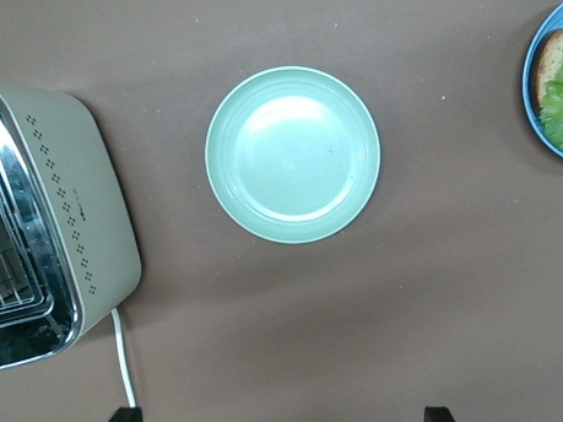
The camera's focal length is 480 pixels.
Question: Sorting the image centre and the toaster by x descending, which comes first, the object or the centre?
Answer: the centre

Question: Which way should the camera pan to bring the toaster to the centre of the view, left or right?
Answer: left

